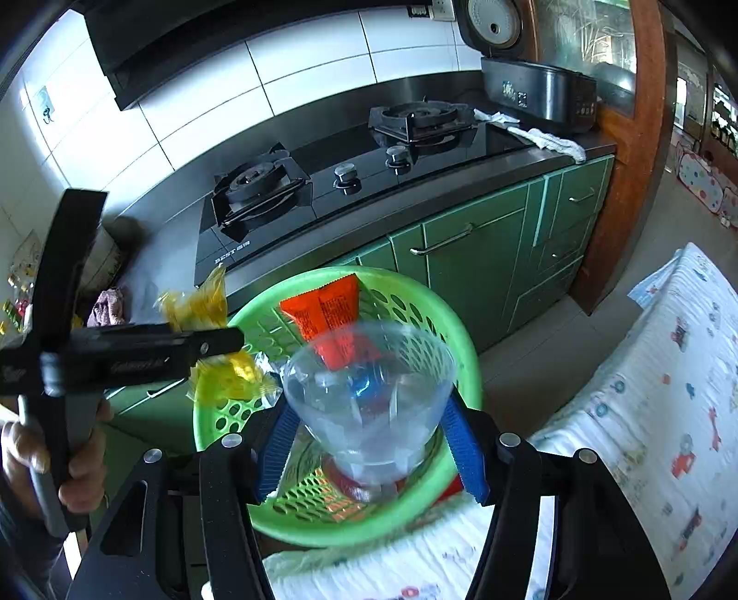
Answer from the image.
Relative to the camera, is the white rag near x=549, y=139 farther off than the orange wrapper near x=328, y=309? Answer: yes
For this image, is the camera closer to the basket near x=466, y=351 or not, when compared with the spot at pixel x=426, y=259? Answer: yes
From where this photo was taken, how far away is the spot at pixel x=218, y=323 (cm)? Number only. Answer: 18.0
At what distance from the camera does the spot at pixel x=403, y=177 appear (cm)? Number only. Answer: 45.6
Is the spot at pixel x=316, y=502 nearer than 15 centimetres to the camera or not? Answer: no
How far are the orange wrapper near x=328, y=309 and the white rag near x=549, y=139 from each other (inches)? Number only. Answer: 23.7
